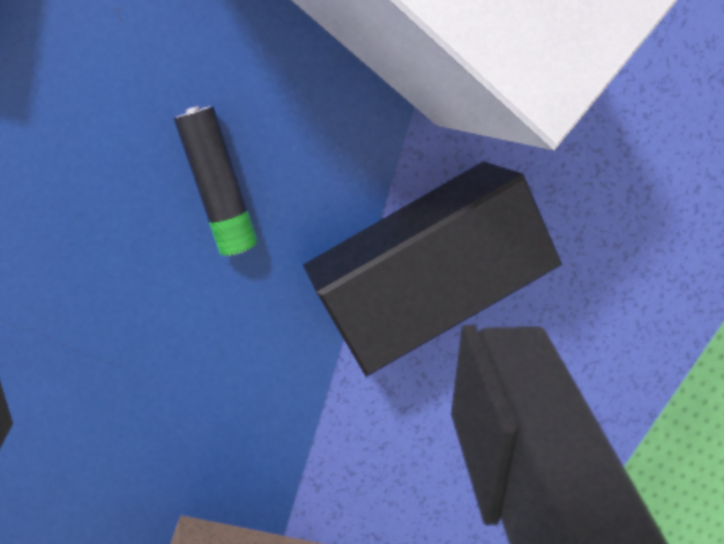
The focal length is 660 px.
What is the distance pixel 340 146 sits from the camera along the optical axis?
23.9 centimetres

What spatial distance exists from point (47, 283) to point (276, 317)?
0.084 m

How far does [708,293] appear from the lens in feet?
0.958

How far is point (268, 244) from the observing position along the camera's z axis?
24.3cm

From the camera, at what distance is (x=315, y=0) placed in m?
0.195

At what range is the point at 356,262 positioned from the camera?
0.221 metres

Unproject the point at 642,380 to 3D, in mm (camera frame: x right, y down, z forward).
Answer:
(123, 48, 298)

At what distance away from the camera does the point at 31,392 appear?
0.783 feet

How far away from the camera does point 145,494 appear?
261 mm

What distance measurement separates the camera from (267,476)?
0.887 feet

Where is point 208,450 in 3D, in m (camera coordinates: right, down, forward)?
(-0.062, 0.072, 0.261)

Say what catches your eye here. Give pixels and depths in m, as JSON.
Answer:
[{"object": "battery", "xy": [216, 179], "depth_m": 0.218}]
